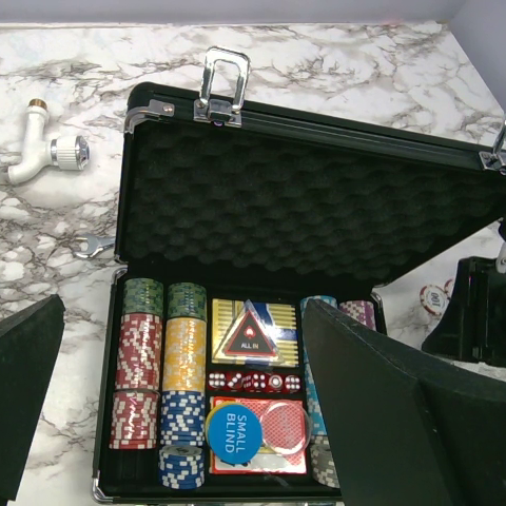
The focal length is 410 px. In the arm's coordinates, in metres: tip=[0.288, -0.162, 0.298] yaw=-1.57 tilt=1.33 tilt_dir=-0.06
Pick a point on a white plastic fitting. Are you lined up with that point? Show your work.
White plastic fitting: at (66, 152)
Going straight down, the gripper lands at: (131, 395)
Error right in the image ≈ -0.087 m
Error up in the image ≈ 0.253 m
Image right, in the arm's axes = (cos(yaw), sin(yaw)) = (cos(-1.57), sin(-1.57)) = (0.001, -1.000)
Image up, in the arm's axes = (-sin(yaw), cos(yaw)) = (1.000, 0.001)
Move = error right × image right + error up × image up = -0.087 × (0.001, -1.000) + 0.253 × (1.000, 0.001) = (0.253, 0.087) m
New position = tip + move = (0.288, -0.162) + (0.253, 0.087) = (0.541, -0.075) m
Distance to move = √(0.253² + 0.087²) = 0.268 m
Lined up (within 0.02 m)? 0.268 ≥ 0.02, so no
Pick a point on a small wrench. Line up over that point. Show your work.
Small wrench: at (97, 245)
Going straight down, the gripper lands at: (131, 395)
Error right in the image ≈ -0.044 m
Error up in the image ≈ 0.160 m
Image right, in the arm's axes = (cos(yaw), sin(yaw)) = (cos(-1.57), sin(-1.57)) = (0.001, -1.000)
Image up, in the arm's axes = (-sin(yaw), cos(yaw)) = (1.000, 0.001)
Move = error right × image right + error up × image up = -0.044 × (0.001, -1.000) + 0.160 × (1.000, 0.001) = (0.160, 0.044) m
New position = tip + move = (0.288, -0.162) + (0.160, 0.044) = (0.448, -0.118) m
Distance to move = √(0.160² + 0.044²) = 0.166 m
Lined up already (within 0.02 m)? 0.166 ≥ 0.02, so no
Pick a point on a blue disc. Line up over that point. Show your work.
Blue disc: at (235, 431)
Going straight down, the gripper lands at: (131, 395)
Error right in the image ≈ 0.095 m
Error up in the image ≈ -0.028 m
Image right, in the arm's axes = (cos(yaw), sin(yaw)) = (cos(-1.57), sin(-1.57)) = (0.001, -1.000)
Image up, in the arm's axes = (-sin(yaw), cos(yaw)) = (1.000, 0.001)
Move = error right × image right + error up × image up = 0.095 × (0.001, -1.000) + (-0.028) × (1.000, 0.001) = (-0.028, -0.095) m
New position = tip + move = (0.288, -0.162) + (-0.028, -0.095) = (0.260, -0.257) m
Distance to move = √((-0.028)² + (-0.095)²) = 0.099 m
Lined up already (within 0.02 m)? 0.099 ≥ 0.02, so no
